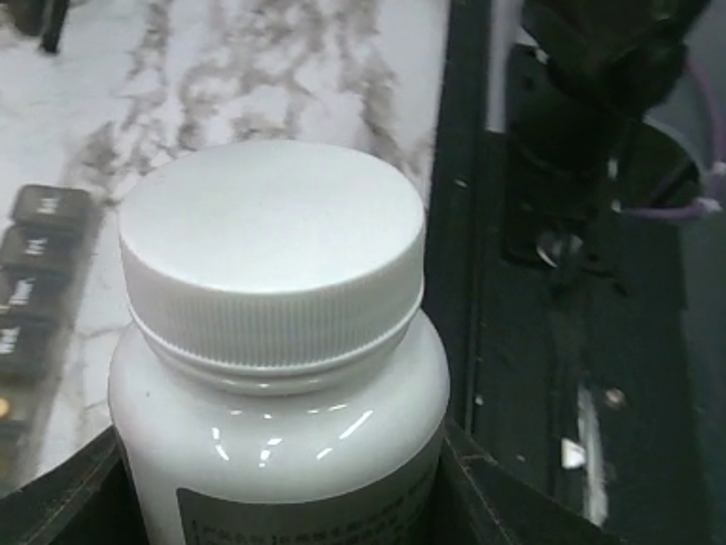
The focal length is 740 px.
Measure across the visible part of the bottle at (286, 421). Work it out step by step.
True size: about 4.5 cm
Opposite edges: (124, 446), (447, 398)
Apparent size = sqrt((447 - 124)^2 + (446 - 398)^2) = 327 px
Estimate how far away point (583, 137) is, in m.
0.451
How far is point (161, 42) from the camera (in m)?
0.513
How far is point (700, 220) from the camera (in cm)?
48.0
